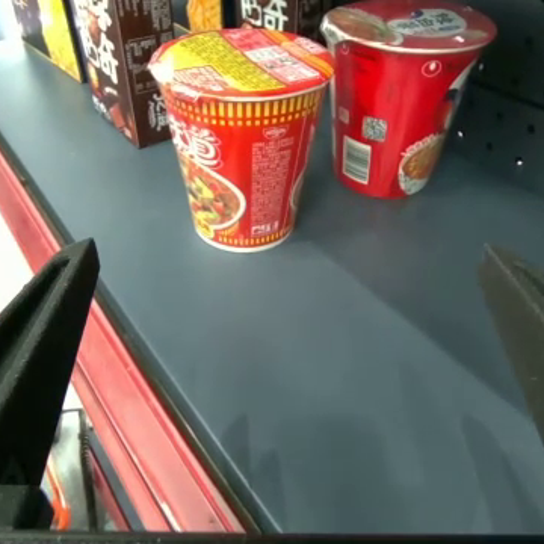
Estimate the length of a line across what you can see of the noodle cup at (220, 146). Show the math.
True size ~ 12.5 cm
Endpoints: (199, 233), (250, 30)
Size in pixels = sqrt((250 - 199)**2 + (233 - 30)**2) = 209 px
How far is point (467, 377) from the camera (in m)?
0.252
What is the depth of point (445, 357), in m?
0.261
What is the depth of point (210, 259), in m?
0.311
